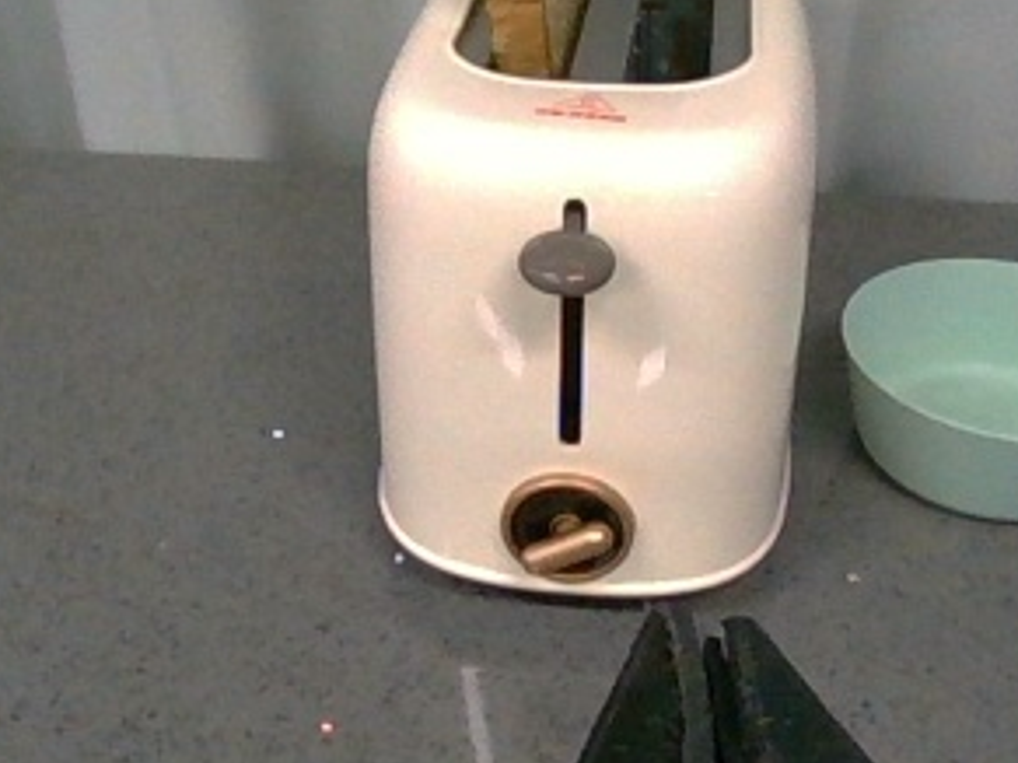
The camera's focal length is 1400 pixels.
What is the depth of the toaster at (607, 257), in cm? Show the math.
Real size ≈ 12.1 cm
Endpoints: (372, 257), (806, 257)
Apparent size = 806 - 372 = 434 px
Distance from the camera = focal length · real size / apparent size = 1400 · 12.1 / 434 = 39.0 cm
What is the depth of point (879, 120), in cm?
69.1
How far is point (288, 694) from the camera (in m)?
0.412
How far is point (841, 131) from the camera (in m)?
0.697
